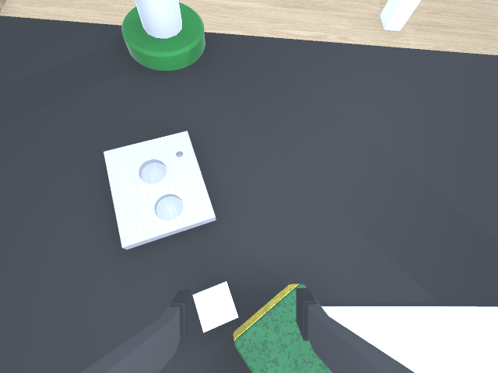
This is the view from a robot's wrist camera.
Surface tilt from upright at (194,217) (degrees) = 89
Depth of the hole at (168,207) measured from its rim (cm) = 0.6
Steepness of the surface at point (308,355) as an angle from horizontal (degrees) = 0
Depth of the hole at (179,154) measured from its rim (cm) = 0.6
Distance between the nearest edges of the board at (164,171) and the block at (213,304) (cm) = 5.2
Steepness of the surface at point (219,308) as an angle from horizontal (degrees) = 0
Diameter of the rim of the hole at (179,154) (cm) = 0.6
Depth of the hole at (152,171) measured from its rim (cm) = 0.6
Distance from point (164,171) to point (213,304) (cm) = 12.4
